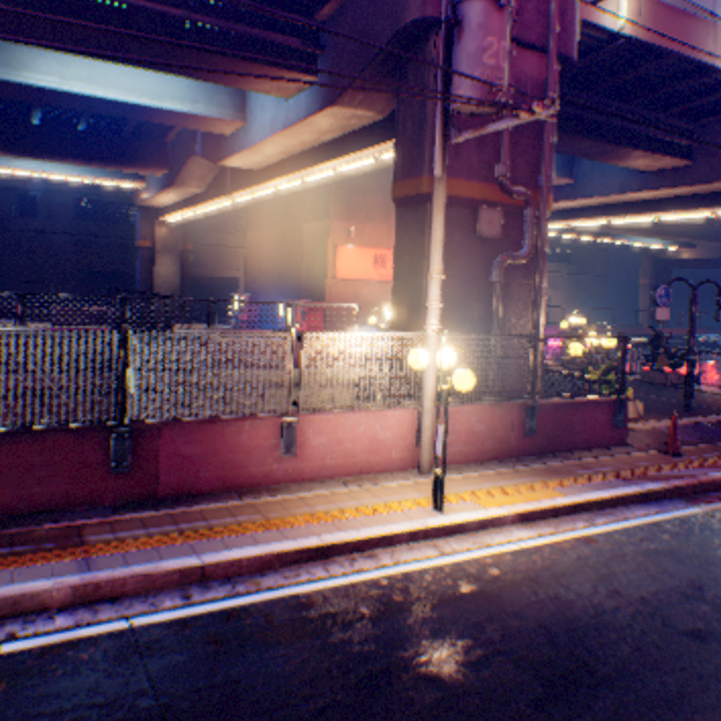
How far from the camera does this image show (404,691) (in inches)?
211

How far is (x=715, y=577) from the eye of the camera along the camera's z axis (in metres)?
7.64

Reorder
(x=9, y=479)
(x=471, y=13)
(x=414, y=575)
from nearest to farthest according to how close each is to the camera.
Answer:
(x=414, y=575) → (x=9, y=479) → (x=471, y=13)

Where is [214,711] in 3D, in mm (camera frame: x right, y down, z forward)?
(-1046, 2526, 5051)

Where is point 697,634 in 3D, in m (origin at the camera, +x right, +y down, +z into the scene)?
(3.23, 2.58, 6.35)

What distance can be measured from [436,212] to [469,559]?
512cm

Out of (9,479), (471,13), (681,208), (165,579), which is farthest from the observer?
(681,208)

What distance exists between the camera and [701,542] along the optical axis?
8694 millimetres

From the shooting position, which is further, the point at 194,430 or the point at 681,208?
the point at 681,208

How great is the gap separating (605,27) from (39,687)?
16.1 meters

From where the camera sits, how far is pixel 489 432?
11.4 meters

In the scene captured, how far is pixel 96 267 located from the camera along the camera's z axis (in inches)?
1910

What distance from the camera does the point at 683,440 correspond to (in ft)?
44.8

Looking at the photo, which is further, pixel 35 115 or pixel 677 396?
pixel 35 115

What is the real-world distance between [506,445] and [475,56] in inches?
255

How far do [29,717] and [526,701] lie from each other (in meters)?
3.63

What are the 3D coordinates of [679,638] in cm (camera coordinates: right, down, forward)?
(301, 258, 627)

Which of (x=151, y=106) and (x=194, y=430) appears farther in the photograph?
(x=151, y=106)

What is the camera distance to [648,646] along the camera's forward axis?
20.0 ft

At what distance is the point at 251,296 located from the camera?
3751 cm

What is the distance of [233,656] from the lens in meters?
5.75

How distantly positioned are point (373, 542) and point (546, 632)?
236cm

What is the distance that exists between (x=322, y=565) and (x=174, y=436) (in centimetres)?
274
